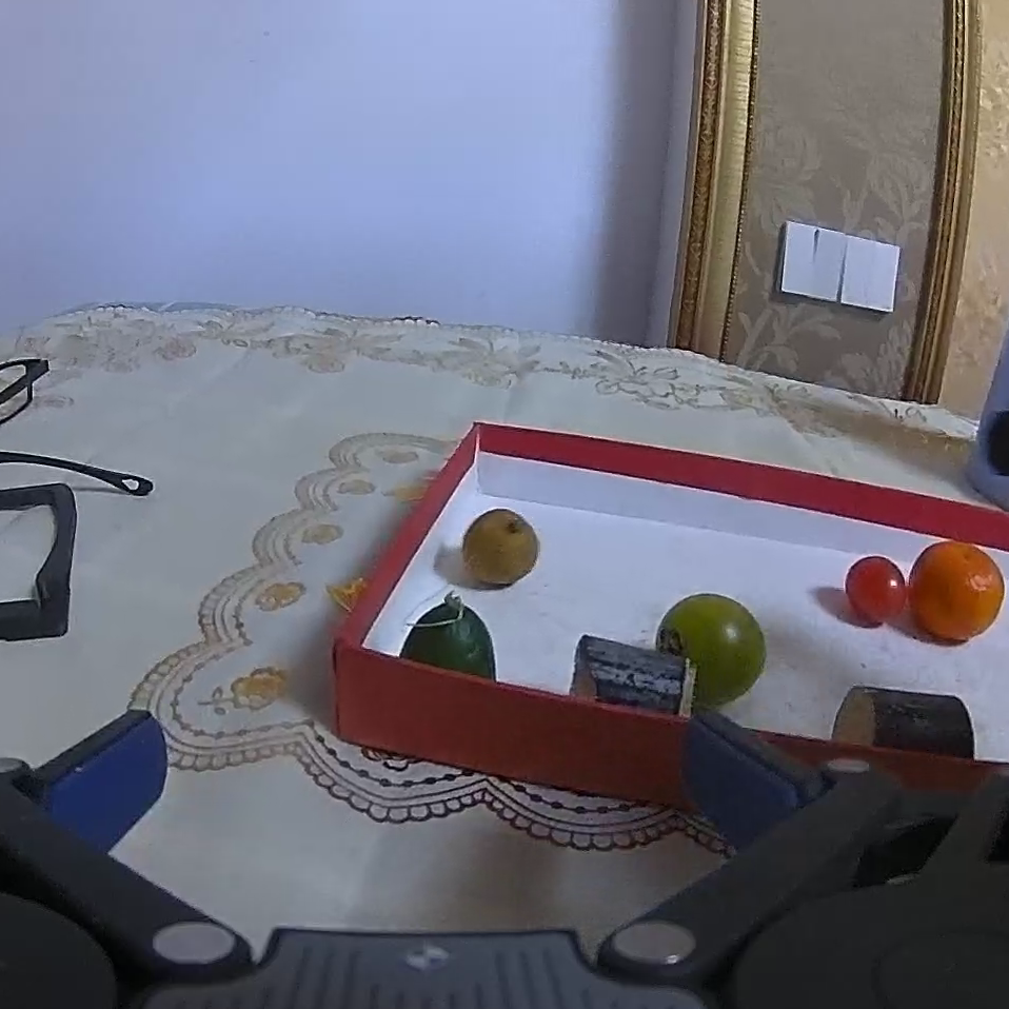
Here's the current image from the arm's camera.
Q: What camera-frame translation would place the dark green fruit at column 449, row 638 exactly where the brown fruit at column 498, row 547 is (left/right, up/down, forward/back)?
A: 0.8 inches right, 0.9 inches up, 3.0 inches forward
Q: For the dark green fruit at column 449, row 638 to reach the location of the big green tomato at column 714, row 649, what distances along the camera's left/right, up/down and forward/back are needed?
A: 3.1 inches right, 0.2 inches down, 0.4 inches forward
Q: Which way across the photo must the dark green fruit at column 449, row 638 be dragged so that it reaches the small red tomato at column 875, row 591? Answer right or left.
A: Right
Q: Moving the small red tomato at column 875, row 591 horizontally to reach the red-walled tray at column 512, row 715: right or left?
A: Left
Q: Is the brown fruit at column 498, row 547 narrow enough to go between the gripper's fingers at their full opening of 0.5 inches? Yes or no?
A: No
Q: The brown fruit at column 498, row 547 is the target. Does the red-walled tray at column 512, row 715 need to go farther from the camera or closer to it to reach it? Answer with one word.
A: Farther
